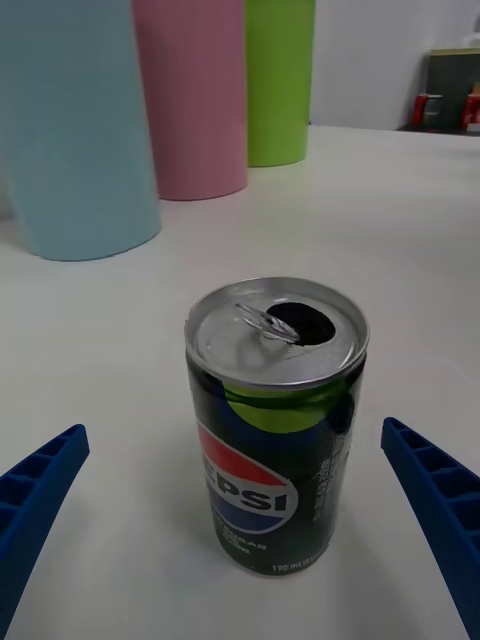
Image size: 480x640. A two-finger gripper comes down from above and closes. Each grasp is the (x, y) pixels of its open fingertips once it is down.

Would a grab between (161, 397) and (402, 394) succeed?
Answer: Yes

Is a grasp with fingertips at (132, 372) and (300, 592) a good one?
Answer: No

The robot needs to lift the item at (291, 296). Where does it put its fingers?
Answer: [[166, 393], [398, 394]]

